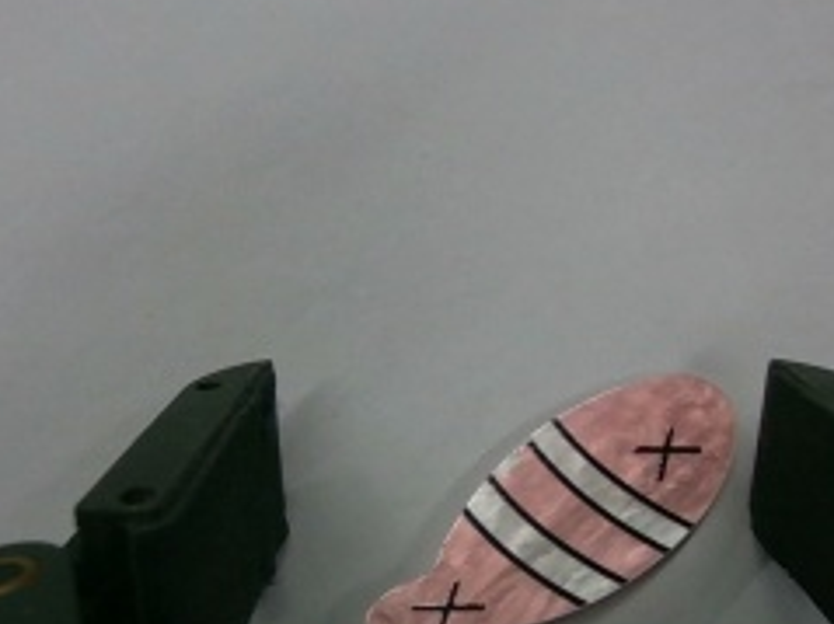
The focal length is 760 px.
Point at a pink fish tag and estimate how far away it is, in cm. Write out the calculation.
Location: (594, 500)
Endpoints: (504, 461), (609, 591)
Span in pixels = √((609 − 504)² + (591 − 461)²) = 167 px
Physical span ≈ 2.2 cm
Distance = focal length × physical span ÷ span in pixels = 760 × 2.2 ÷ 167 = 10.0 cm
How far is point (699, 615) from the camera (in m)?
0.102
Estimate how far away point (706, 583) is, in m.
0.104
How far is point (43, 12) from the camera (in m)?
0.133
